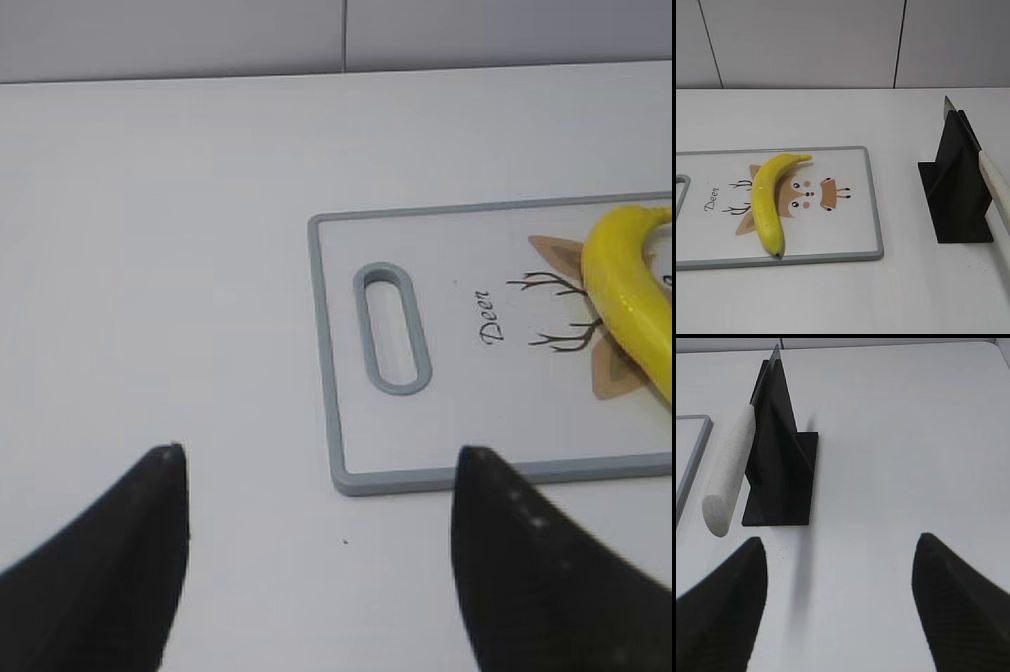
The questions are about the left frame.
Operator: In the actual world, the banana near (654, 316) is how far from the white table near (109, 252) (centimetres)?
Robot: 36.9 centimetres
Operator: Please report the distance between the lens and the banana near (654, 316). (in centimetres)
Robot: 41.1 centimetres
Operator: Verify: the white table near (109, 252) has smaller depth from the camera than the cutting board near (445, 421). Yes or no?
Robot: no
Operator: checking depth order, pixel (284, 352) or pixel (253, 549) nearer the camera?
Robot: pixel (253, 549)
